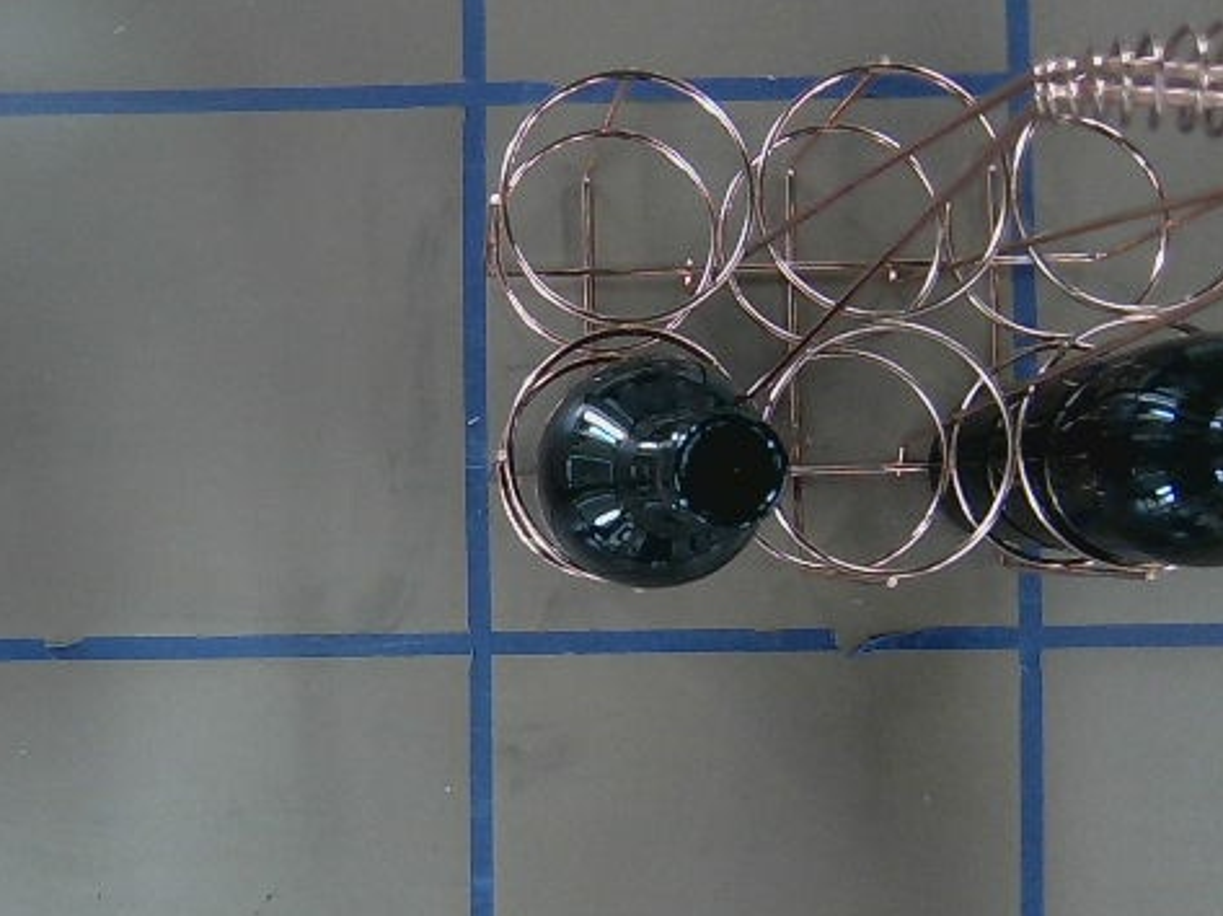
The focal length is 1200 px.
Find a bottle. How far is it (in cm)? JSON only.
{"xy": [660, 472], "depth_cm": 27.8}
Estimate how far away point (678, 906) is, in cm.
51.9
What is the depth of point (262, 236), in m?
0.522
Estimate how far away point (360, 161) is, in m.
0.521
